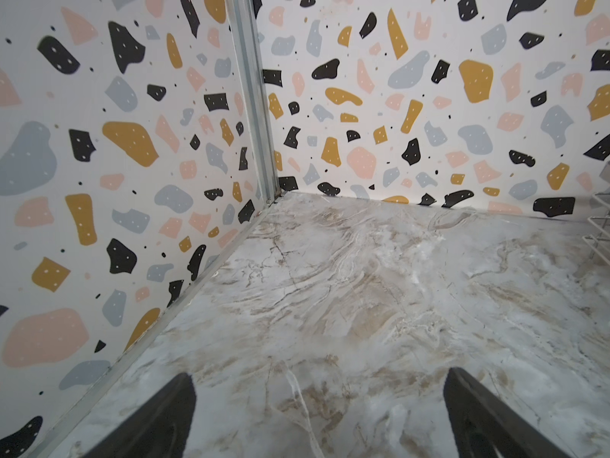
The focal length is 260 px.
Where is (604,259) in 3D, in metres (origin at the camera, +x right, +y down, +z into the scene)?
(0.367, 0.034, 0.291)

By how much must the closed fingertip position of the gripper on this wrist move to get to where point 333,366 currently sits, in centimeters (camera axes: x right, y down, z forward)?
(2.1, 6.3, 13.3)

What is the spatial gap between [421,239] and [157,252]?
372 millimetres

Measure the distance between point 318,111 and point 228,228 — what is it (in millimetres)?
263

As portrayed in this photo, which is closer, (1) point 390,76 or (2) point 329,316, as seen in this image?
(2) point 329,316

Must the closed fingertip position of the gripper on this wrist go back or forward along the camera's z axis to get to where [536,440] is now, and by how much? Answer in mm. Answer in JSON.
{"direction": "back", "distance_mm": 36}

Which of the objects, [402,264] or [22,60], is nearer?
[22,60]

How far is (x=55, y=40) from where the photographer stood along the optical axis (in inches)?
9.86

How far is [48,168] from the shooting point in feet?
0.820

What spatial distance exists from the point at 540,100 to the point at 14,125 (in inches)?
23.93

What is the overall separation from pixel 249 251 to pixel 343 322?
7.19 inches

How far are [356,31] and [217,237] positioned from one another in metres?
0.384

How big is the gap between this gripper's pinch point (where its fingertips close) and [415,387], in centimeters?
15.7

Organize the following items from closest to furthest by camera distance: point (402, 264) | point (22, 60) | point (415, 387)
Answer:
point (415, 387) → point (22, 60) → point (402, 264)

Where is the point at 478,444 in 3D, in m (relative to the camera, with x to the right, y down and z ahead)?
(0.054, 0.063, 0.074)

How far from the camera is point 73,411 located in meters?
0.267

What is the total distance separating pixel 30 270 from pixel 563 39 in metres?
0.649

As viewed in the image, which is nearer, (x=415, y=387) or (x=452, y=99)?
(x=415, y=387)

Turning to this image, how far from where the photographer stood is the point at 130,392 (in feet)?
0.761

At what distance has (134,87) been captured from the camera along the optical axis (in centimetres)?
31.4

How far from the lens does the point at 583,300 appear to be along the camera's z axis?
25.8 centimetres

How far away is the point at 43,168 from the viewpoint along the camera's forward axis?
247 mm

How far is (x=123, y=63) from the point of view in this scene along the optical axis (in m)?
0.302

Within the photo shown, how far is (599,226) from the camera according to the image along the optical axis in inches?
14.62

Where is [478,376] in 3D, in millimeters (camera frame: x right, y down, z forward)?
(149, 118, 207)

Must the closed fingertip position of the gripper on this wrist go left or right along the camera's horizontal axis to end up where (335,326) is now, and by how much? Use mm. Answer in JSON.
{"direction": "right", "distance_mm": 27}

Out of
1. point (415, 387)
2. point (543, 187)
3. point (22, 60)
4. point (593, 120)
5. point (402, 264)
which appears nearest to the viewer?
point (415, 387)
